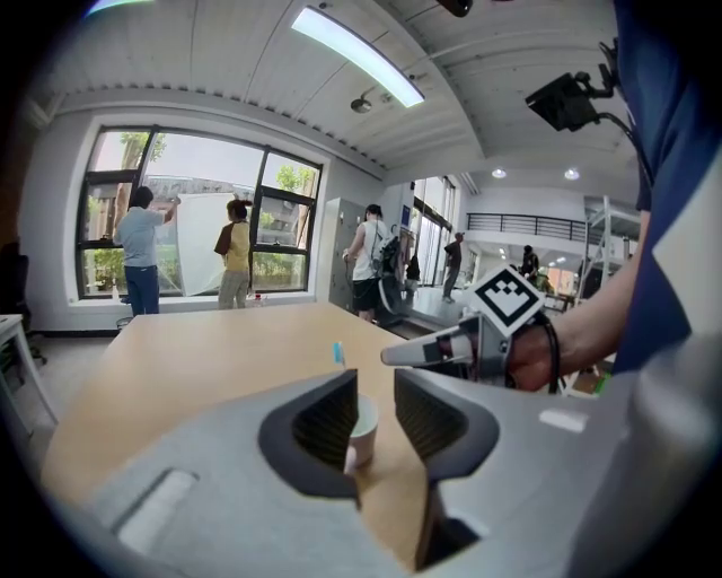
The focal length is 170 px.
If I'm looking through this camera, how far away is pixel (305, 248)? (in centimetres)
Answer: 255.0
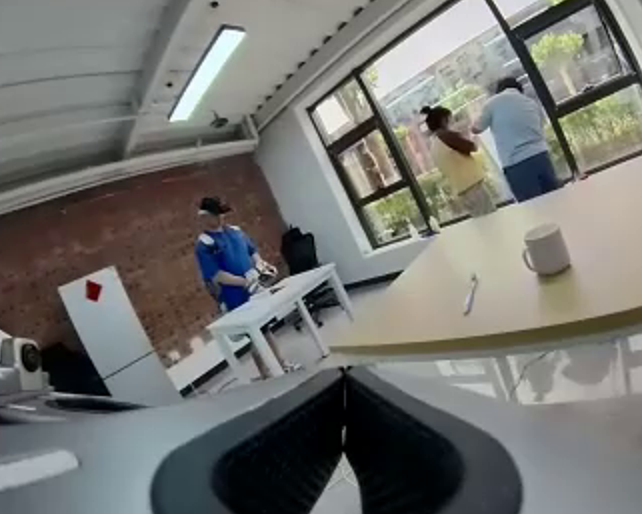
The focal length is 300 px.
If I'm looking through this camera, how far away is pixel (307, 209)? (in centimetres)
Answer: 401.5
